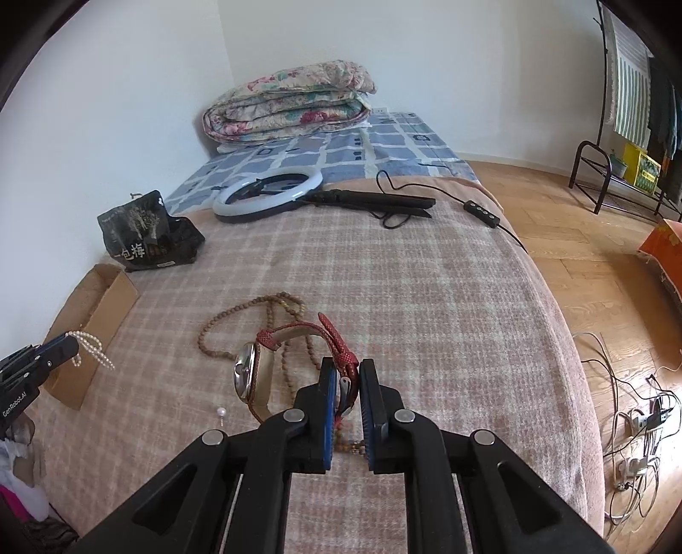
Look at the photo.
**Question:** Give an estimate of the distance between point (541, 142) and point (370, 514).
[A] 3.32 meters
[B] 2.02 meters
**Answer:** B

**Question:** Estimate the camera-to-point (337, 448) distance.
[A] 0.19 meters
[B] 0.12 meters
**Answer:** A

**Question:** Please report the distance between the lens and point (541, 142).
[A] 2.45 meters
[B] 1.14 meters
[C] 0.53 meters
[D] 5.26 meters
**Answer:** B

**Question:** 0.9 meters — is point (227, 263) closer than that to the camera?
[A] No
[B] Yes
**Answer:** B

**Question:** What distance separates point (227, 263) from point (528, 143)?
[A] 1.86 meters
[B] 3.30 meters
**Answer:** A

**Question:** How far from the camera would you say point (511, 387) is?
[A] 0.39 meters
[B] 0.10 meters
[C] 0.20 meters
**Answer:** C

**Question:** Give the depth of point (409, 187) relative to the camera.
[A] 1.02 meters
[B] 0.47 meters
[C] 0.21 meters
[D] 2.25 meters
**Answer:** B

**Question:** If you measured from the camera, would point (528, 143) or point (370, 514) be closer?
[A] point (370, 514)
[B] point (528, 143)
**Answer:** A

